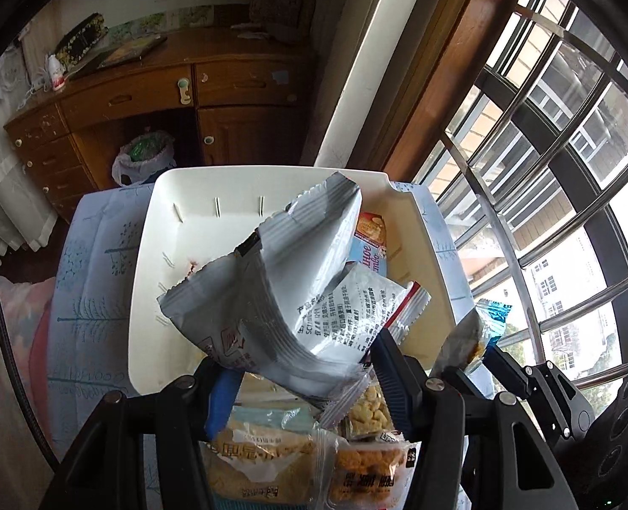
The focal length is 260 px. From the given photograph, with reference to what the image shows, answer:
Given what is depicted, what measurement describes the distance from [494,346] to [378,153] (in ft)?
1.983

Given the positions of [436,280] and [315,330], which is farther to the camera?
[436,280]

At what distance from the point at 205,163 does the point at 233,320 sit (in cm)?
92.4

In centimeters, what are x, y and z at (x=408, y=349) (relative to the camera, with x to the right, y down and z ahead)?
(12.2, 11.9, 30.2)

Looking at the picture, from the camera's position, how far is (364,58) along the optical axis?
391 millimetres

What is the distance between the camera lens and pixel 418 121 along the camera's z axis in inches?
19.87

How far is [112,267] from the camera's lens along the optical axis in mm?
276

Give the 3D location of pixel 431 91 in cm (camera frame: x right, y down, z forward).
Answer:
(24.7, -34.5, 42.9)

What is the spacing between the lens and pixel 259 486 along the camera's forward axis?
175 millimetres

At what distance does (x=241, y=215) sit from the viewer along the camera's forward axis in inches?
13.72

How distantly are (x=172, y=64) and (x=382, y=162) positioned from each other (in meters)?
0.642

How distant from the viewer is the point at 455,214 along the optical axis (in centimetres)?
54.4

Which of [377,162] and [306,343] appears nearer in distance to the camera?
[306,343]

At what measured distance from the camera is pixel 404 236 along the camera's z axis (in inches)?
12.90

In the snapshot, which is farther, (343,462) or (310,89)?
(310,89)

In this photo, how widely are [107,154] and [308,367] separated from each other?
1.246 m

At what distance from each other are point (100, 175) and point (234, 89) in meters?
0.699

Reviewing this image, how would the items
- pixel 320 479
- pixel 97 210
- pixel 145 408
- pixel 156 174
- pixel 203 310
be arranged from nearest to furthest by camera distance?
1. pixel 145 408
2. pixel 203 310
3. pixel 320 479
4. pixel 97 210
5. pixel 156 174

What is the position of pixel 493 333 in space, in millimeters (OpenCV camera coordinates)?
(105, 44, 121)

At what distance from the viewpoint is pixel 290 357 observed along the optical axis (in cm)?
8.0

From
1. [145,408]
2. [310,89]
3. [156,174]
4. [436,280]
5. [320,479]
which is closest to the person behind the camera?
[145,408]

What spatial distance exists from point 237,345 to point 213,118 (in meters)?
0.818

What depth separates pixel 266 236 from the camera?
87mm
